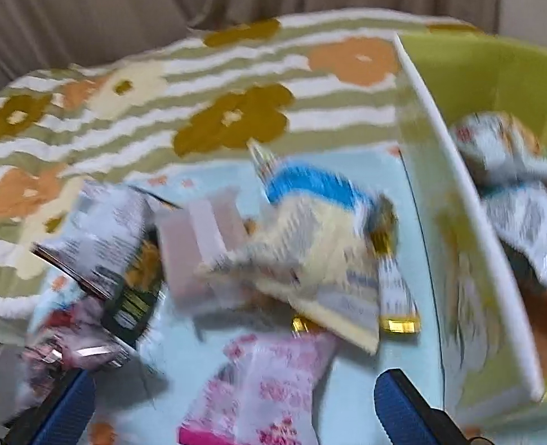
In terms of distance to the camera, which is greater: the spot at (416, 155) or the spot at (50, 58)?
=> The spot at (50, 58)
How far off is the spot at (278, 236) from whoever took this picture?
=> 189 millimeters
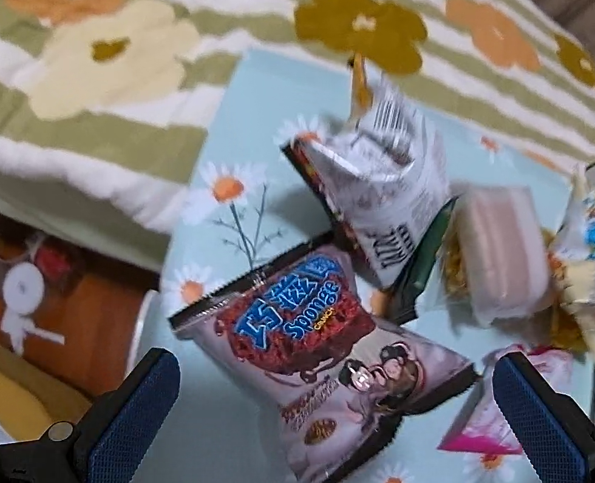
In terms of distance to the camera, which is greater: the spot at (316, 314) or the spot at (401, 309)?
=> The spot at (401, 309)
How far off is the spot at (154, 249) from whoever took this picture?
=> 576 millimeters
